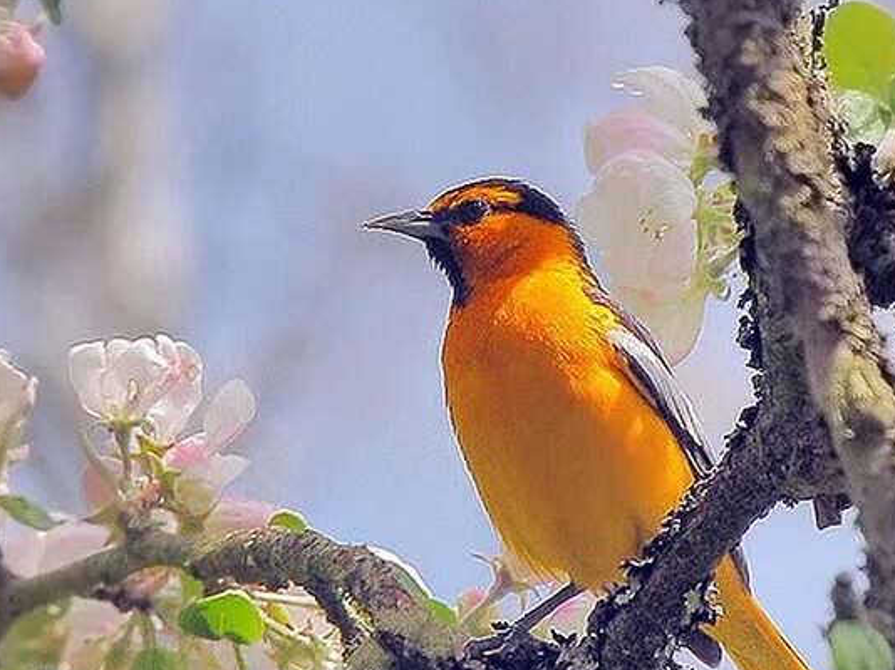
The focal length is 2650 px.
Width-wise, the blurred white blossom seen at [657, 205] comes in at 3.7 centimeters.
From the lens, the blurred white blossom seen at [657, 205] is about 62.3 centimeters away.
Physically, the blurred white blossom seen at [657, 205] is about 7.0 centimeters in length.
